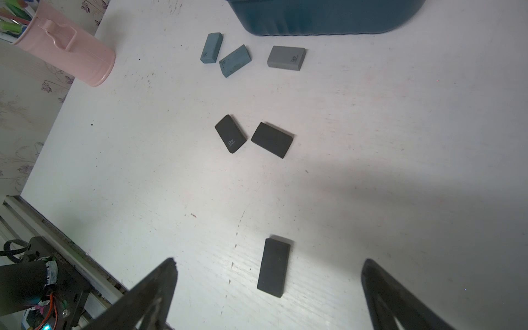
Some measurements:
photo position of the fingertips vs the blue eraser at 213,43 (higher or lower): lower
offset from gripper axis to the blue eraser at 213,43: 8.4 cm left, 11.7 cm up
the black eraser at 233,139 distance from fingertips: 16.4 cm
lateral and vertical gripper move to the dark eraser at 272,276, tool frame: 0.5 cm right, 8.3 cm down
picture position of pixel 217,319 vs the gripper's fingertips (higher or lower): lower
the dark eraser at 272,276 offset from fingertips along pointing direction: 5.2 cm
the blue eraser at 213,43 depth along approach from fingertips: 27.3 cm
